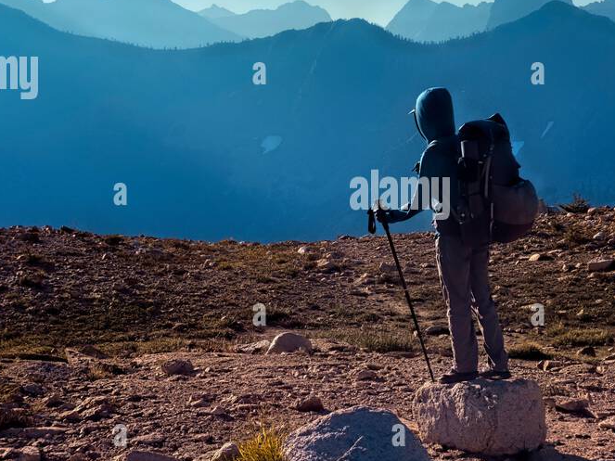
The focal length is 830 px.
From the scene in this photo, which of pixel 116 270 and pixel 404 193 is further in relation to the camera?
pixel 116 270

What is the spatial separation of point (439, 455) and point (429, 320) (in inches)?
348

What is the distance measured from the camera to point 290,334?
13.0 m

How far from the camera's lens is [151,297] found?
18079mm

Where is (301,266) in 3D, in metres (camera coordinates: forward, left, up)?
(21.86, 0.12, -0.95)

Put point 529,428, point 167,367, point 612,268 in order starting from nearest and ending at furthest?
1. point 529,428
2. point 167,367
3. point 612,268

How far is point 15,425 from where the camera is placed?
9.07 meters

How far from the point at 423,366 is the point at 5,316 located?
356 inches

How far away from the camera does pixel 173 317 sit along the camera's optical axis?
16710 mm

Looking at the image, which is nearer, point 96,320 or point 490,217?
point 490,217

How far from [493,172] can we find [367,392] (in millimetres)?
3610

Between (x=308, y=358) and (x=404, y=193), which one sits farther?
(x=308, y=358)

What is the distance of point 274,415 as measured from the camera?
8897 mm

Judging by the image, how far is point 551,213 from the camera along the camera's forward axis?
28.9 metres

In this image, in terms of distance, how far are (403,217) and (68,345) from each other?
349 inches

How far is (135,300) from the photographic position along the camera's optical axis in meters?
17.8

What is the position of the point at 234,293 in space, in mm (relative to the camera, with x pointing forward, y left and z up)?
(18802, 1612, -1417)

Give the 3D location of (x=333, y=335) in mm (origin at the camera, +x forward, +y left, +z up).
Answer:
(14546, -469, -1845)

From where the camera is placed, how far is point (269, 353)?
12507mm

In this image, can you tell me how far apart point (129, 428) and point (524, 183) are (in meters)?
4.75

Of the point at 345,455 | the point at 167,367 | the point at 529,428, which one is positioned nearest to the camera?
the point at 345,455

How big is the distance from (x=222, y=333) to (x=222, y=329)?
31 centimetres

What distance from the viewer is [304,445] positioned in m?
6.05
